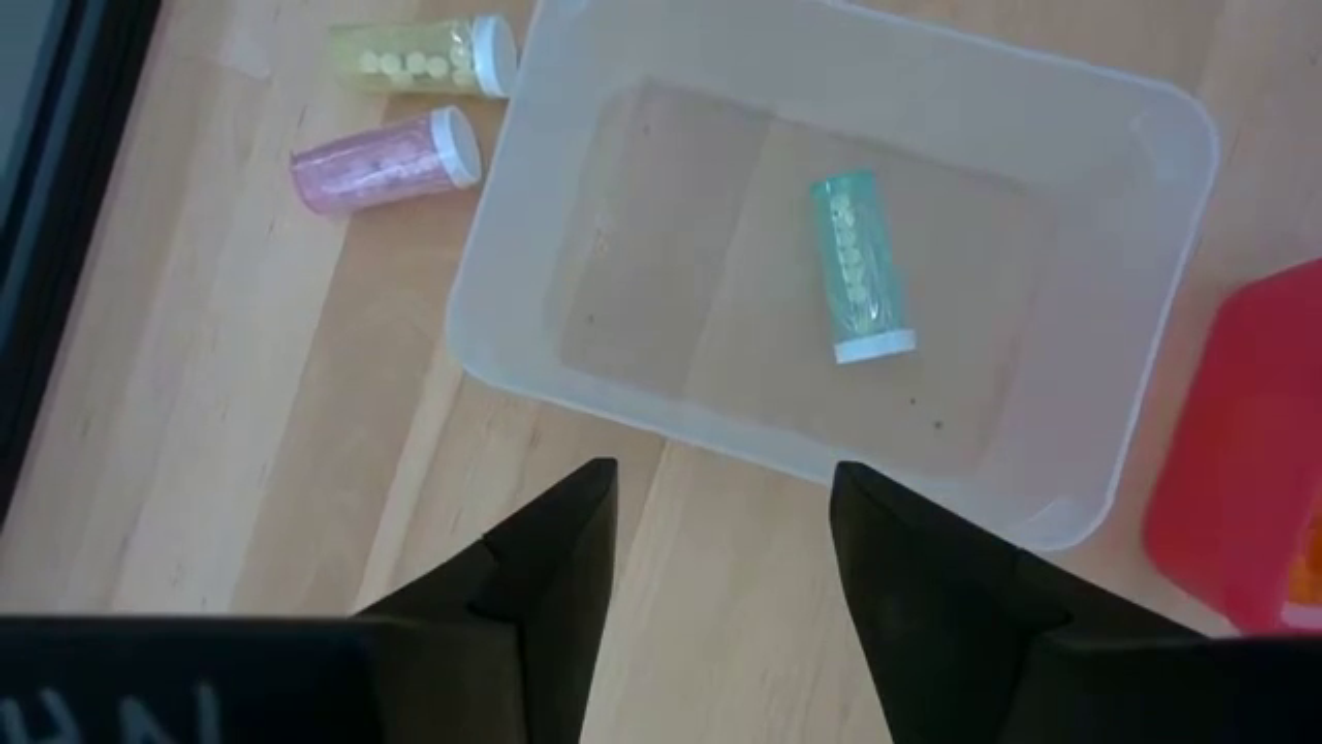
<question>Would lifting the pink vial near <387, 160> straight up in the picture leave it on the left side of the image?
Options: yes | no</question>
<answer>yes</answer>
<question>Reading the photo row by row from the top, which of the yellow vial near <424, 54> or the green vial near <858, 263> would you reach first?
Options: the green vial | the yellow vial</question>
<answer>the yellow vial</answer>
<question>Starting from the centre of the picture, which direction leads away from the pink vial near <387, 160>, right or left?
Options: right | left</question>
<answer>right</answer>
